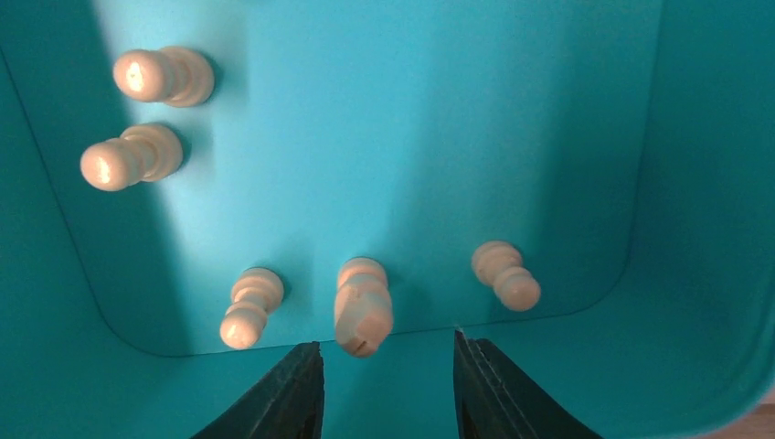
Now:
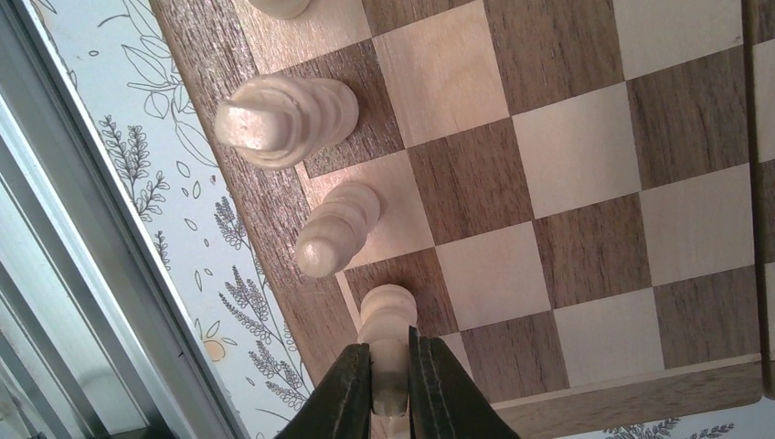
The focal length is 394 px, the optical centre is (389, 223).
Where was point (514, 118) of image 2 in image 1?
out of view
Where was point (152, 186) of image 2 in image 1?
out of view
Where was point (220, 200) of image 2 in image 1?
out of view
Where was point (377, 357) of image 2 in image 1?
moved
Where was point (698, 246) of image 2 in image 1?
out of view
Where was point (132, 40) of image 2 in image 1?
out of view
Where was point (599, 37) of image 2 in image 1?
out of view
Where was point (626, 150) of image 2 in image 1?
out of view
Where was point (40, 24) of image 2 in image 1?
out of view
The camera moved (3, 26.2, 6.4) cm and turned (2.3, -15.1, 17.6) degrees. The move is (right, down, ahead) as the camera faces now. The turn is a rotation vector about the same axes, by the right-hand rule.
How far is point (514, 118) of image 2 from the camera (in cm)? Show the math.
Match in image 1: out of view, so can't triangulate
Depth: about 10.7 cm
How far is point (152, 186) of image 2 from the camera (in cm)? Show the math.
Match in image 1: out of view, so can't triangulate
Depth: about 14.7 cm
